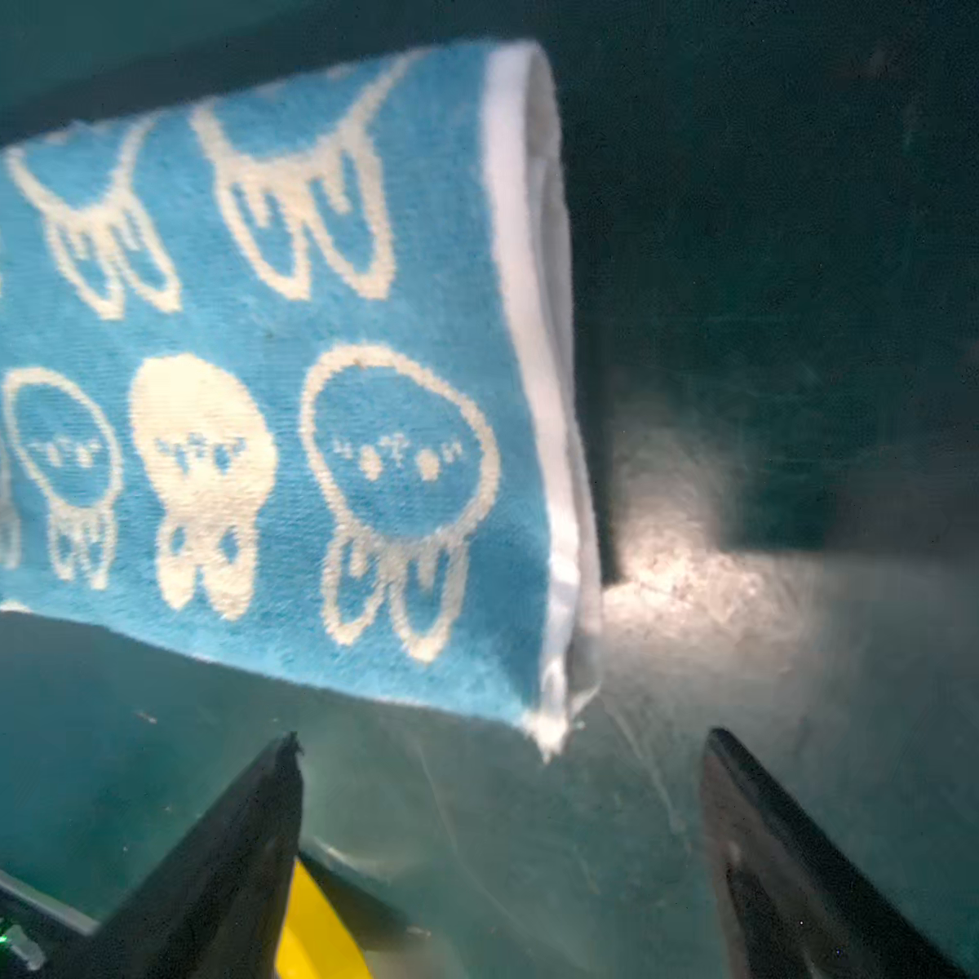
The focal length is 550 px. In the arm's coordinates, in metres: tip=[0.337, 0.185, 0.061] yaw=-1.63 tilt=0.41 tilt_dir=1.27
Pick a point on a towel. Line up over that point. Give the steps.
Towel: at (176, 355)
Spot straight below the gripper: (512, 700)
Error right in the picture ≈ -0.085 m
Error up in the picture ≈ 0.057 m
Picture right, in the arm's axes = (cos(yaw), sin(yaw)) = (cos(-1.63), sin(-1.63)) = (-0.059, -0.998)
Picture up, in the arm's axes = (-sin(yaw), cos(yaw)) = (0.998, -0.059)
Move = error right × picture right + error up × picture up = -0.085 × (-0.059, -0.998) + 0.057 × (0.998, -0.059) = (0.062, 0.081) m
New position = tip + move = (0.337, 0.185) + (0.062, 0.081) = (0.399, 0.266) m
Distance to move = √(0.062² + 0.081²) = 0.102 m
Already lined up (within 0.02 m)? 0.102 ≥ 0.02, so no
